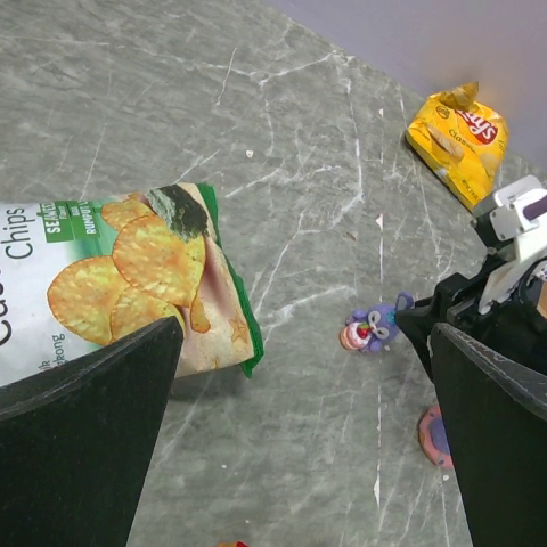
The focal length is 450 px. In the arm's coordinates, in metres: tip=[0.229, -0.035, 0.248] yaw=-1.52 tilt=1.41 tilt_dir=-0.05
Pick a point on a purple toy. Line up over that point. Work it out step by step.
Purple toy: at (372, 327)
Spot straight below the gripper: (148, 431)
Error right in the image ≈ 0.182 m
Error up in the image ≈ 0.109 m
Image right, in the arm's axes = (cos(yaw), sin(yaw)) = (cos(-1.52), sin(-1.52)) = (0.051, -0.999)
Image up, in the arm's axes = (-sin(yaw), cos(yaw)) = (0.999, 0.051)
Move = error right × image right + error up × image up = 0.182 × (0.051, -0.999) + 0.109 × (0.999, 0.051) = (0.118, -0.176) m
New position = tip + move = (0.229, -0.035) + (0.118, -0.176) = (0.347, -0.211) m
Distance to move = √(0.118² + (-0.176)²) = 0.212 m
Lined up before the move (within 0.02 m)? 0.212 ≥ 0.02, so no
